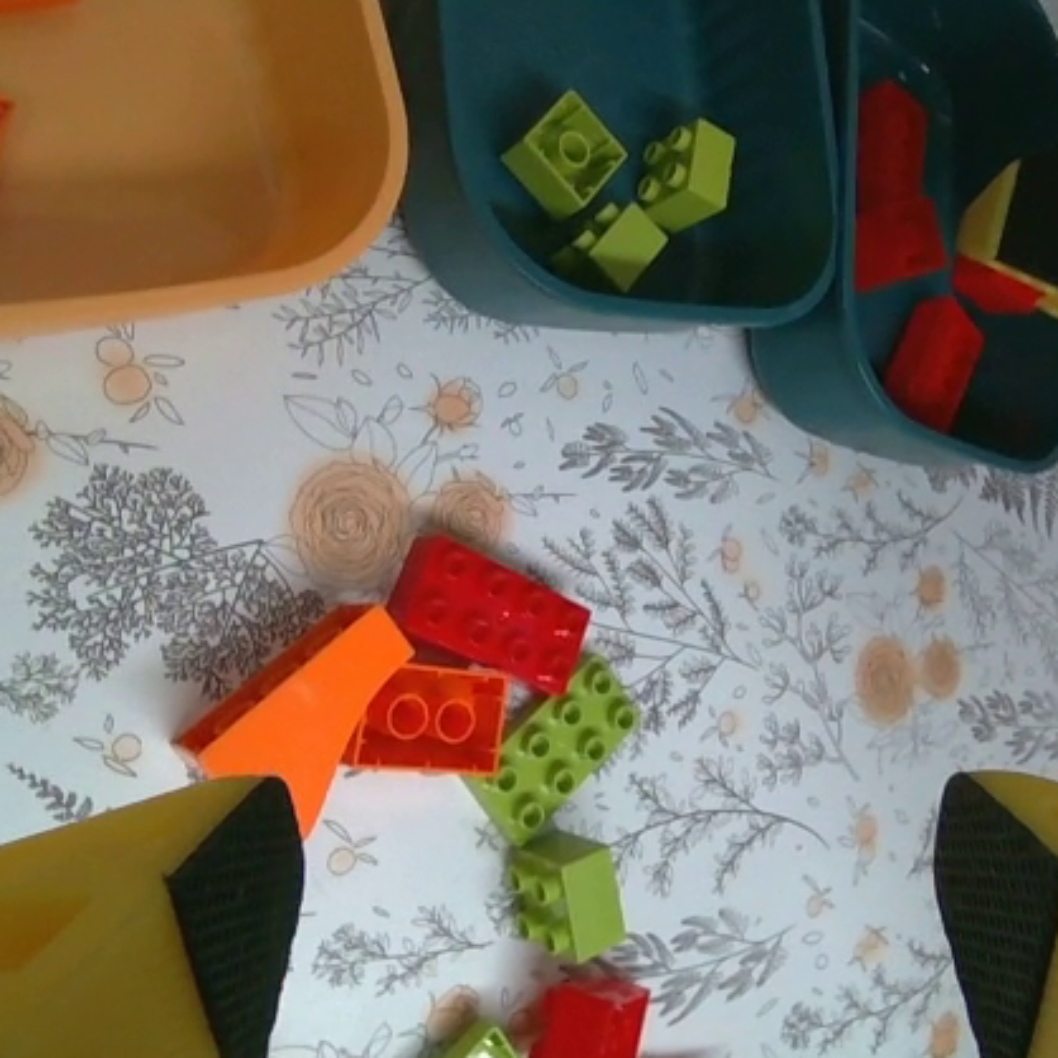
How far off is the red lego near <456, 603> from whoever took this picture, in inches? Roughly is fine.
12 in
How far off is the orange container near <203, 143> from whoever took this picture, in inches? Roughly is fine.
12 in
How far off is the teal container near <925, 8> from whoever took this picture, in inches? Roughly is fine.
19 in
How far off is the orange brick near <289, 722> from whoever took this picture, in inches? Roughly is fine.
10 in
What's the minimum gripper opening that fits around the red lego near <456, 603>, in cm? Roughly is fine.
3 cm
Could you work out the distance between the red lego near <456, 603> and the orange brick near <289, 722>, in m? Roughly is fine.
0.06 m
